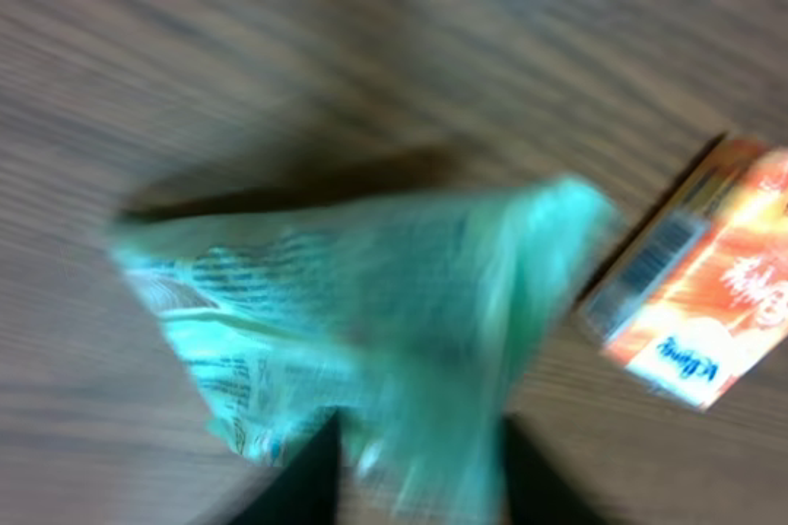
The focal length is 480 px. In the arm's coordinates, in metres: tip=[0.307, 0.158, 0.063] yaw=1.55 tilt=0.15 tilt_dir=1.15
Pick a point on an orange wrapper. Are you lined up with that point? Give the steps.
Orange wrapper: pixel (756, 242)
Where the gripper would land: (399, 273)
Offset right in the picture ≈ 0.098 m
Offset up in the picture ≈ 0.018 m
Picture right, in the arm's axes = (cos(yaw), sin(yaw)) = (cos(1.55), sin(1.55)) = (0.021, 1.000)
Picture up, in the arm's axes = (-sin(yaw), cos(yaw)) = (-1.000, 0.021)
Move = offset right × picture right + offset up × picture up = 0.098 × (0.021, 1.000) + 0.018 × (-1.000, 0.021) = (-0.016, 0.098) m
New position = tip + move = (0.307, 0.158) + (-0.016, 0.098) = (0.291, 0.256) m
Length of the move = √((-0.016)² + 0.098²) = 0.099 m
Lined up (within 0.02 m)? 0.099 ≥ 0.02, so no
